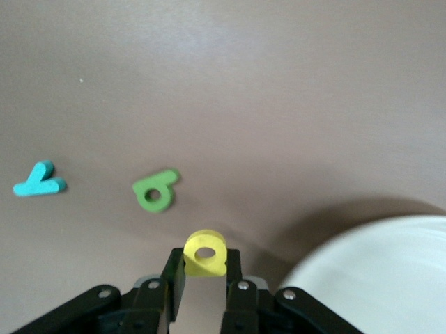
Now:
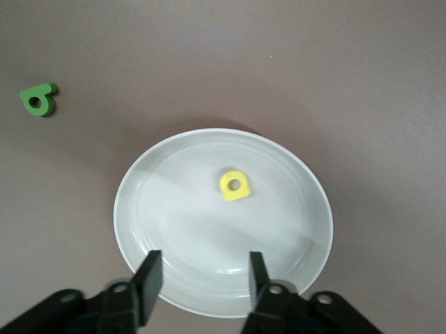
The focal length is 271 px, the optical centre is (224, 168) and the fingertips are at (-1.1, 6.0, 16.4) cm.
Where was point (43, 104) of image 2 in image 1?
[163, 196]
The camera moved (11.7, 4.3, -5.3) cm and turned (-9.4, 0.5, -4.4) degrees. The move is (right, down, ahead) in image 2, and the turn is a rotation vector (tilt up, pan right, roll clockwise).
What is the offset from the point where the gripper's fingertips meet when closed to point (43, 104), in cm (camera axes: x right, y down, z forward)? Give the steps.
Match in image 1: (163, 196)
Lens distortion: small
Corrected for the turn = (163, 196) rotated by (9.4, -0.5, 4.4) degrees = (160, 147)
Parallax in x = 160 - 43 = 117 px
Pixels from centre = 160 - 224 = -64 px
Depth = (focal length * move right - pixels from centre * move ahead) / parallax = (271 * 11.7 - (-64) * (-5.3)) / 117 = (3170.7 - 339.2) / 117 = 2831.5 / 117 = 24.2 cm
Right of the camera: about -16.4 cm
Down from the camera: about -5.8 cm
From the fingertips = (right, down, depth) - fingertips = (-16.4, -5.8, 24.2) - (-1.1, 6.0, 16.4) = (-15.3, -11.8, 7.8) cm
Between the fingers? no
